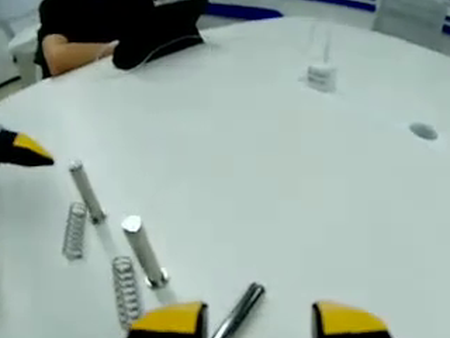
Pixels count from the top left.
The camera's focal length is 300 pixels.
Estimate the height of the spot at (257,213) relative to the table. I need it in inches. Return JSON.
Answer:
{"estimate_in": 0.0}
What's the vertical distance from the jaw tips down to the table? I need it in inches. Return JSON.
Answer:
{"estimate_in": 1.9}
